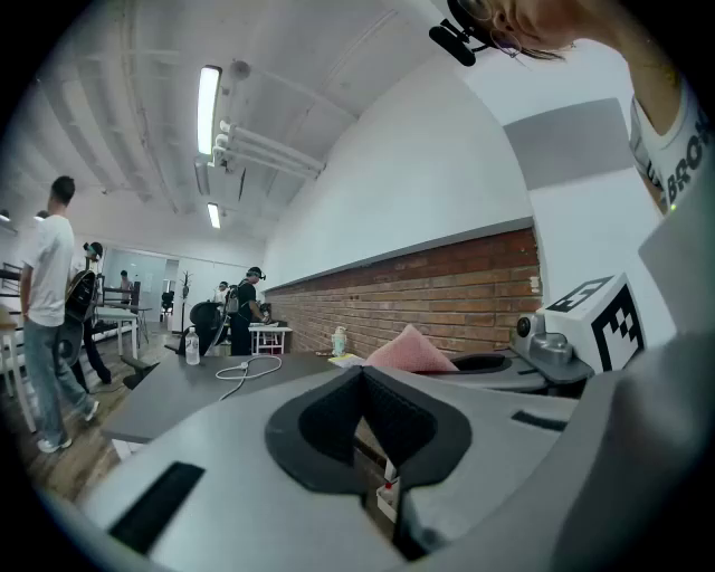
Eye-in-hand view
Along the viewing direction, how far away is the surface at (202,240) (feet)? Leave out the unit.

12.9

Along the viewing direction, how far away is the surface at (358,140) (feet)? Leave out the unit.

4.5

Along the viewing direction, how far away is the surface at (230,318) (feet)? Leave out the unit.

6.5

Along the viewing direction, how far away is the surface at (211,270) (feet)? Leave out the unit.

13.5

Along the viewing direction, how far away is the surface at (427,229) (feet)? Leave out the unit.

2.5

